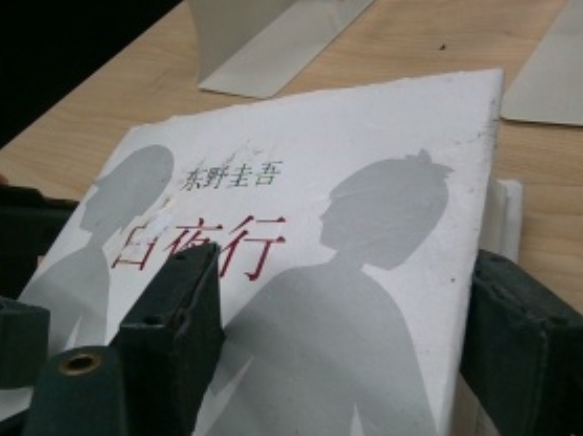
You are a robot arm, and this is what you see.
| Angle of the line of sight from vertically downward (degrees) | 51 deg |
